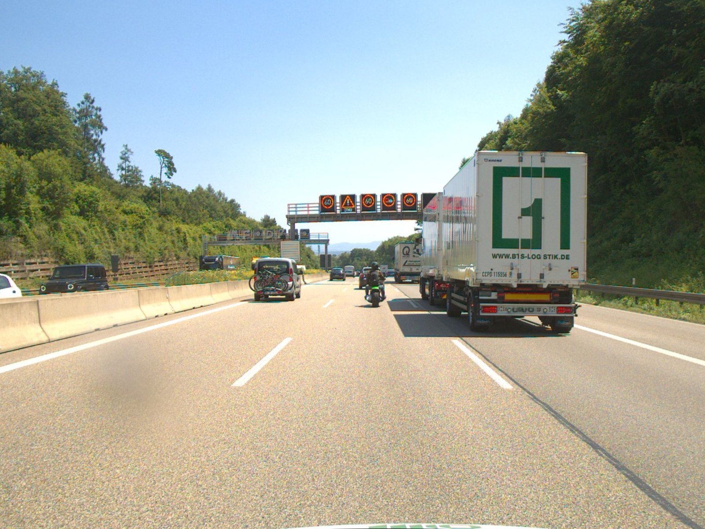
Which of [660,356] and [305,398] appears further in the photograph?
[660,356]

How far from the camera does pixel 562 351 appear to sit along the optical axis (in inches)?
497

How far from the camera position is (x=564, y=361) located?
36.8 ft

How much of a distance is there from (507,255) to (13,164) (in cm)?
5522

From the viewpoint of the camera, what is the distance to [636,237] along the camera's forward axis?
40.2m

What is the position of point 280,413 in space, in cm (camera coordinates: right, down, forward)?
(-73, 145, 730)

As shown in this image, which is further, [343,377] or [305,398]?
[343,377]

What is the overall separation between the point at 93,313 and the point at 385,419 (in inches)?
455

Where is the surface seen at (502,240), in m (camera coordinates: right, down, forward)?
(3.30, -0.52, 15.46)

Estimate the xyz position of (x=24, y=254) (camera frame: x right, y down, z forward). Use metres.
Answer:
(-27.92, -0.80, 62.18)

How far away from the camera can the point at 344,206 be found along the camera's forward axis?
6661cm

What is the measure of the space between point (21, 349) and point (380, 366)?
6.62 meters

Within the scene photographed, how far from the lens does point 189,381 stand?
364 inches

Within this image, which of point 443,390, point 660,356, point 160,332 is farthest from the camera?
point 160,332

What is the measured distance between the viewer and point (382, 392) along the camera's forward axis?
8545 mm

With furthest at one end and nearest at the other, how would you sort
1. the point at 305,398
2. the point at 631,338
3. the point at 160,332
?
1. the point at 160,332
2. the point at 631,338
3. the point at 305,398

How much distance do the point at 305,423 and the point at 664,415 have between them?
368 centimetres

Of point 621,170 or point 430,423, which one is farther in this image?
point 621,170

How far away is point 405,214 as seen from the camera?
6694cm

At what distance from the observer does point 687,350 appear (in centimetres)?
1252

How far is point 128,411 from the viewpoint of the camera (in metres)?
7.47

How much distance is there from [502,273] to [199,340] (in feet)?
21.5

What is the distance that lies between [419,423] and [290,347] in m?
6.45
